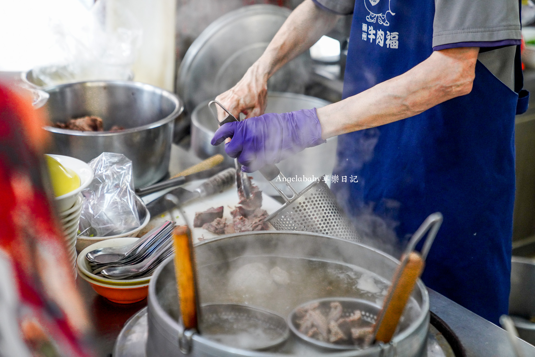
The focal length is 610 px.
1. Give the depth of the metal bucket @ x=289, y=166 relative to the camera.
approximately 1.34 meters
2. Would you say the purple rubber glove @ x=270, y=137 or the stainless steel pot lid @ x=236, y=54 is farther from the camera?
the stainless steel pot lid
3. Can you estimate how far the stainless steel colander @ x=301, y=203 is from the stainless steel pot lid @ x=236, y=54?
approximately 0.79 meters
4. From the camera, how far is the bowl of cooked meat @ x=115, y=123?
approximately 1.31 meters
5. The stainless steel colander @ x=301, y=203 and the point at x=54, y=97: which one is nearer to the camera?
the stainless steel colander @ x=301, y=203
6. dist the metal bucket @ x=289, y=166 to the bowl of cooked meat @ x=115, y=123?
approximately 0.39 meters
